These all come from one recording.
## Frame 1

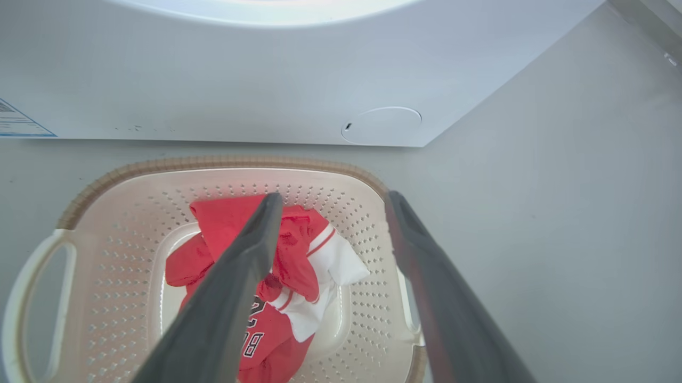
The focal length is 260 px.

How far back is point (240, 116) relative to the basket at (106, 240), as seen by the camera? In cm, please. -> Looks like 8.2 centimeters.
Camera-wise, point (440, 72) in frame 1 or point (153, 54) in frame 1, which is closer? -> Point (153, 54) in frame 1 is closer to the camera.
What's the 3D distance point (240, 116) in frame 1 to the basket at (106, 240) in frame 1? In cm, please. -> Looks like 18.7 centimeters.
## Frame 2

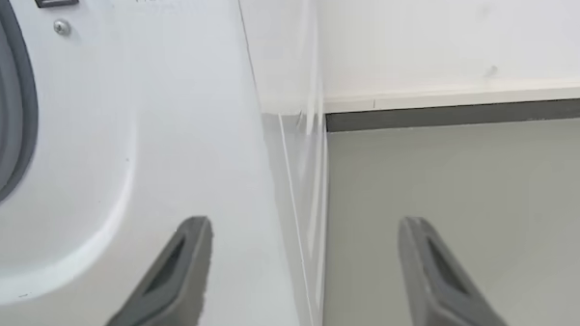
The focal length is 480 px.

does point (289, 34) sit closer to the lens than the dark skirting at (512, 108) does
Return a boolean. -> True
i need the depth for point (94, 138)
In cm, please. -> The camera is 31.2 centimeters from point (94, 138).
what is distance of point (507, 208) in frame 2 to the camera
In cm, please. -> 74.0 centimeters, roughly.
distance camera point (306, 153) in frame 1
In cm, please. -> The camera is 43.1 centimeters from point (306, 153) in frame 1.
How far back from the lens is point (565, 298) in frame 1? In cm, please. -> Roughly 46.3 centimeters.
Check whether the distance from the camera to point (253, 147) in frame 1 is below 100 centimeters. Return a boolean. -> True
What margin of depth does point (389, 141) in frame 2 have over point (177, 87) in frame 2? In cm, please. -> About 67.1 centimeters.
